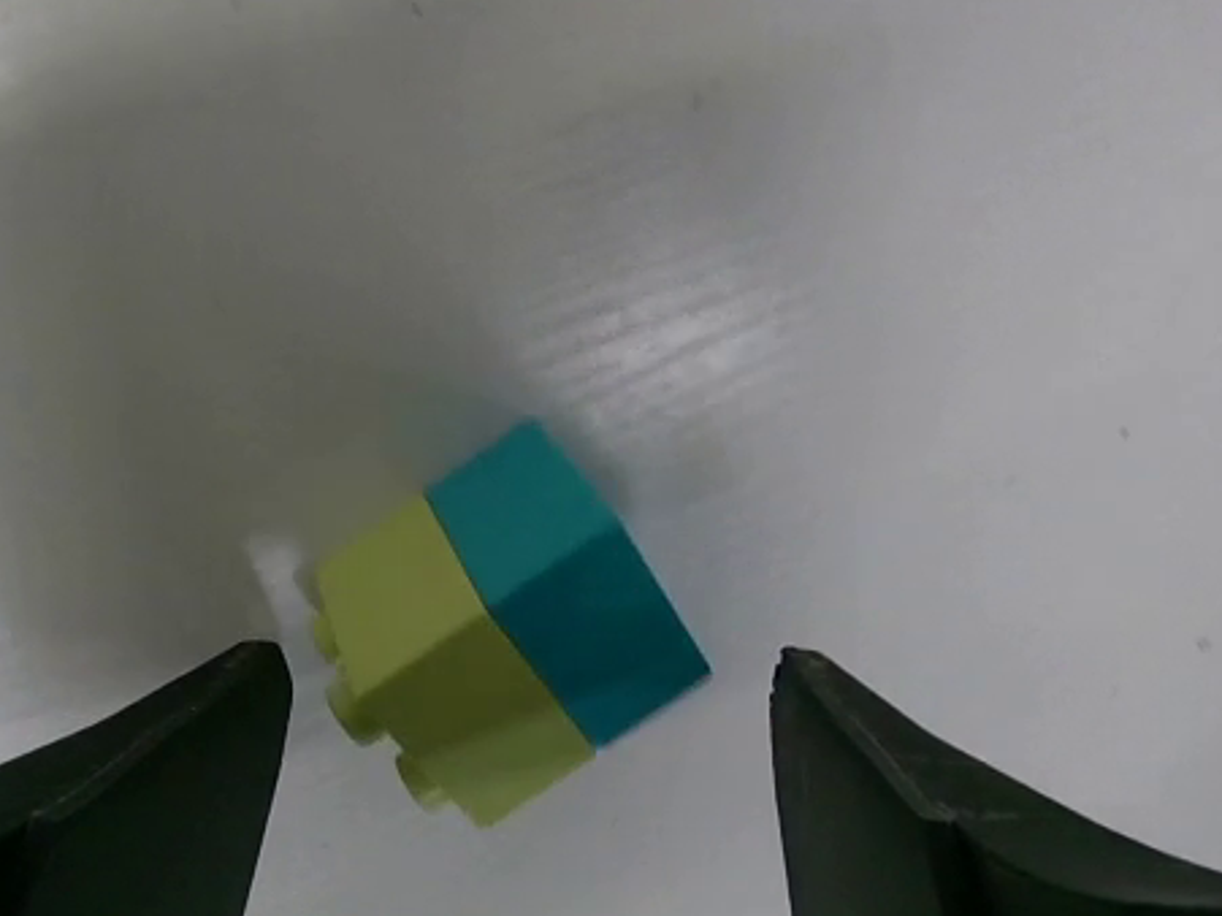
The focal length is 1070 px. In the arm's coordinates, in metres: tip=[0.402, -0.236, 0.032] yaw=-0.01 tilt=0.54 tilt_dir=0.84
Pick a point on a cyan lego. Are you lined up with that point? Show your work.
Cyan lego: at (567, 586)
Going straight down, the gripper lands at: (509, 673)
Error right in the picture ≈ 0.002 m
Error up in the picture ≈ 0.022 m
Picture right, in the arm's axes = (cos(yaw), sin(yaw)) = (cos(-0.01), sin(-0.01)) = (1.000, -0.010)
Picture up, in the arm's axes = (-sin(yaw), cos(yaw)) = (0.010, 1.000)
Move = error right * picture right + error up * picture up = 0.002 * (1.000, -0.010) + 0.022 * (0.010, 1.000) = (0.002, 0.022) m
New position = tip + move = (0.402, -0.236) + (0.002, 0.022) = (0.404, -0.214) m
Length of the move = sqrt(0.002^2 + 0.022^2) = 0.022 m
Lined up (within 0.02 m)? 0.022 >= 0.02, so no
